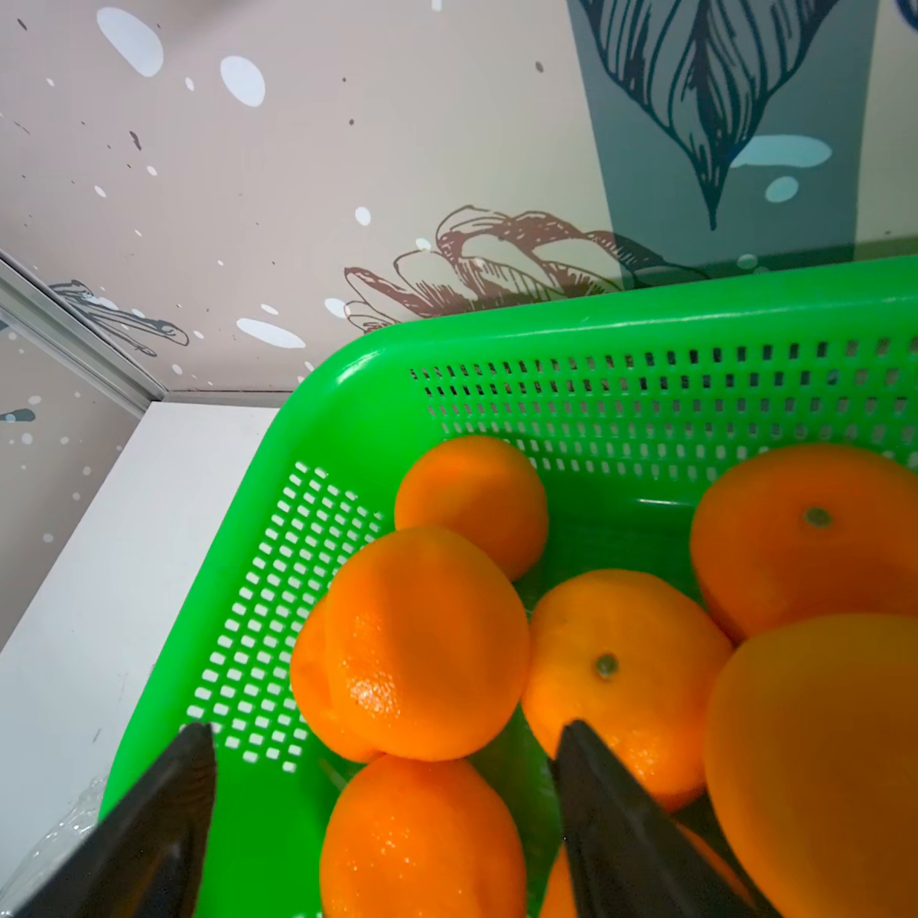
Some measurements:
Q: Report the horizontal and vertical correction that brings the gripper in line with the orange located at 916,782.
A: Move 109 mm right and 16 mm down to align with the orange located at 916,782.
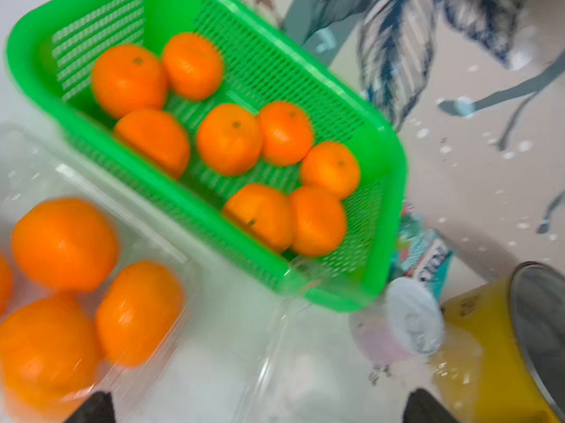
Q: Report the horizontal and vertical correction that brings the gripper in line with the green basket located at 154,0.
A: Move 125 mm left and 101 mm up to align with the green basket located at 154,0.
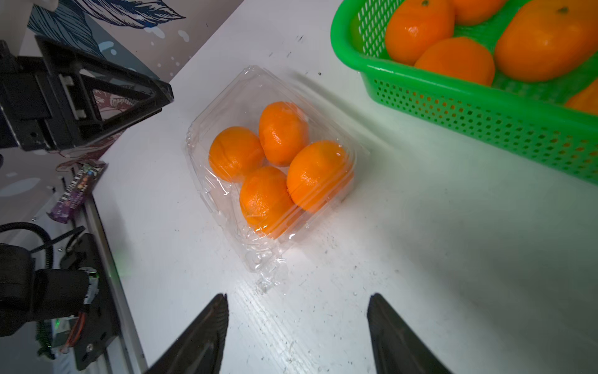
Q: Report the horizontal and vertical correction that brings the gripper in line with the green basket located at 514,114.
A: Move 157 mm right and 62 mm up to align with the green basket located at 514,114.
